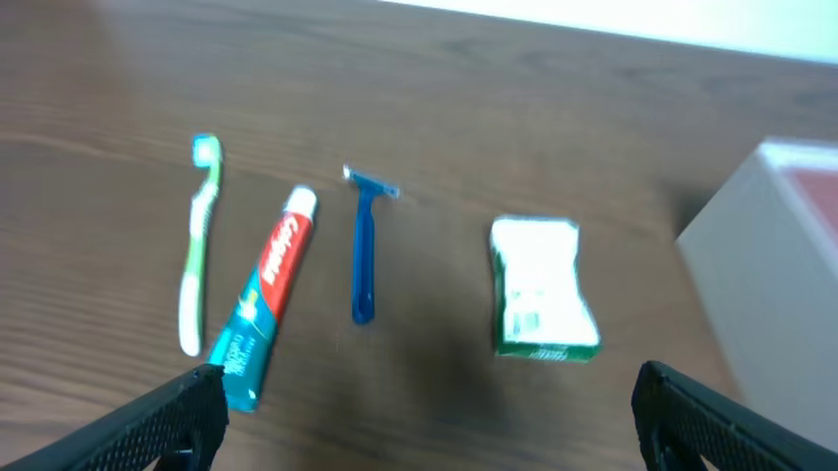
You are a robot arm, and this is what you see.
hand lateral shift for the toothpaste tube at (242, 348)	9.6 cm left
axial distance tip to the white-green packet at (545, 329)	11.6 cm
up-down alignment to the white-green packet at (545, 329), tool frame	7.6 cm down
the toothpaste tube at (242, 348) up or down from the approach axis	down
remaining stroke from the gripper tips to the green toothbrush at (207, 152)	25.2 cm
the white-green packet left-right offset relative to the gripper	6.8 cm right
